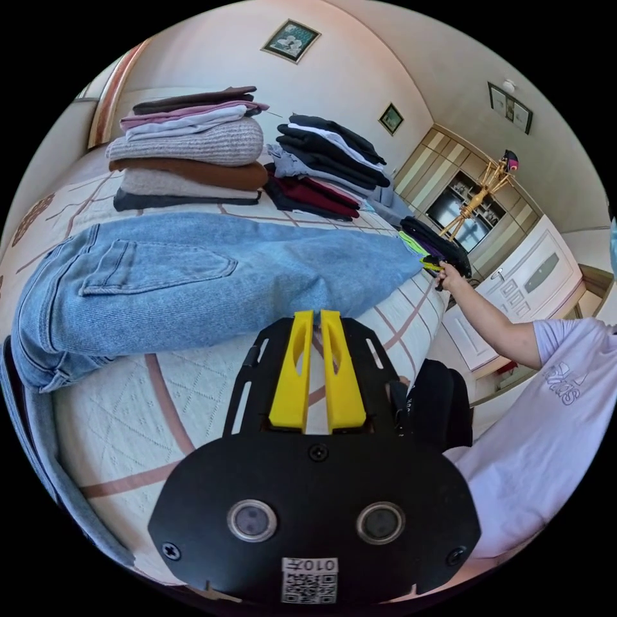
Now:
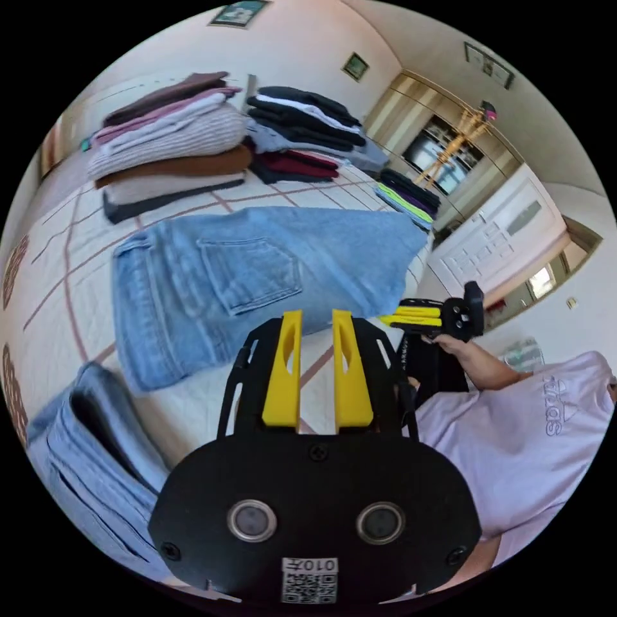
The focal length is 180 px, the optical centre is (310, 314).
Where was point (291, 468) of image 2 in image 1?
on the gripper
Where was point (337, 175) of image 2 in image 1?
[357, 216]
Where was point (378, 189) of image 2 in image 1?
[398, 237]
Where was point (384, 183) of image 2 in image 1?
[405, 232]
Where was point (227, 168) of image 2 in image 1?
[241, 183]
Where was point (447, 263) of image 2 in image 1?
[462, 323]
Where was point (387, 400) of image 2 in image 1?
on the gripper
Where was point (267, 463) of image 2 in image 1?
on the gripper
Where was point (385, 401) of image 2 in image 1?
on the gripper
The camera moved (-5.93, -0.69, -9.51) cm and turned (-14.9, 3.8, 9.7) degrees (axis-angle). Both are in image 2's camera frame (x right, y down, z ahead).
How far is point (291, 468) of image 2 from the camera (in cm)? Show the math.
Match in image 1: it moves with the camera, so can't triangulate
Estimated depth ≈ 4.2 cm
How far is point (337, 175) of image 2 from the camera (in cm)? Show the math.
Match in image 1: (357, 216)
Lens distortion: too large to triangulate
Estimated depth ≈ 75.7 cm
